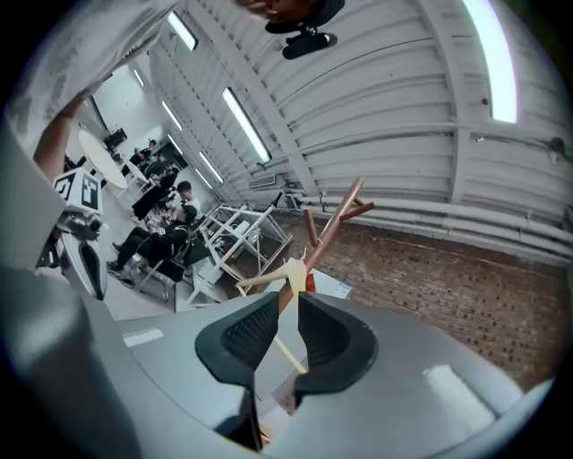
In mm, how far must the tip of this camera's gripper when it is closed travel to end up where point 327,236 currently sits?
252

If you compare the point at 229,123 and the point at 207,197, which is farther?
the point at 207,197

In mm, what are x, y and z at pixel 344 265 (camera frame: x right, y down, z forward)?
(626, 445, 1419)

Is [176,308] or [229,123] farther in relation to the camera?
[229,123]

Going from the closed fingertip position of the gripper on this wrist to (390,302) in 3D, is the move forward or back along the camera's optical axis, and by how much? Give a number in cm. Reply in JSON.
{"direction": "forward", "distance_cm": 80.7}

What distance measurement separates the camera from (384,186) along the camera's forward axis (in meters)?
1.433

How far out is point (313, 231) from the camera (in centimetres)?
32.0

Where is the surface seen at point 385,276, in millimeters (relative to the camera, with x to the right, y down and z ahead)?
(935, 486, 1095)

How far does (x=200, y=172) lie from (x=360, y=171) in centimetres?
539.4

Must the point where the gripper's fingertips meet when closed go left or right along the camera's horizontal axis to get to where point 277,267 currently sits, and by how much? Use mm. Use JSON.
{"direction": "left", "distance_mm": 142}

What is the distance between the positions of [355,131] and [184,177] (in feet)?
19.844

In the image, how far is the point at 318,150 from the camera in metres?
1.682

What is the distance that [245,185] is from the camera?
395.6cm

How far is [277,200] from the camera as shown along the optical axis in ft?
7.153

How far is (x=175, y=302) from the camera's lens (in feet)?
4.967

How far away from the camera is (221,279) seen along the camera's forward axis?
2.300 m

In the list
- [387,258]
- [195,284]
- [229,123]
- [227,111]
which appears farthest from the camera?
[229,123]

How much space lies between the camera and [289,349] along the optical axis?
0.582 meters

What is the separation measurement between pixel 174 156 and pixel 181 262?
535.1 centimetres

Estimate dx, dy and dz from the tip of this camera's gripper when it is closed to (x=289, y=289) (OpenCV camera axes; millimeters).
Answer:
(10, 85, 173)

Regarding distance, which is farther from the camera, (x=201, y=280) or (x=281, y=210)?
(x=281, y=210)

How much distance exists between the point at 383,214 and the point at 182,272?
255.2 centimetres

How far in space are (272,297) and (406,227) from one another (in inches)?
65.44

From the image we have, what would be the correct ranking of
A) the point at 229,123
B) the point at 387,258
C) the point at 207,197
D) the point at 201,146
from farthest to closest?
the point at 207,197 → the point at 201,146 → the point at 229,123 → the point at 387,258

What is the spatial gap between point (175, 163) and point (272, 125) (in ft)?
17.268

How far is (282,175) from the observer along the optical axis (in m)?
2.590

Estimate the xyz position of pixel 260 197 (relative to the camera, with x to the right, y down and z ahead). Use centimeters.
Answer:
(-68.1, -70.9, 329.4)
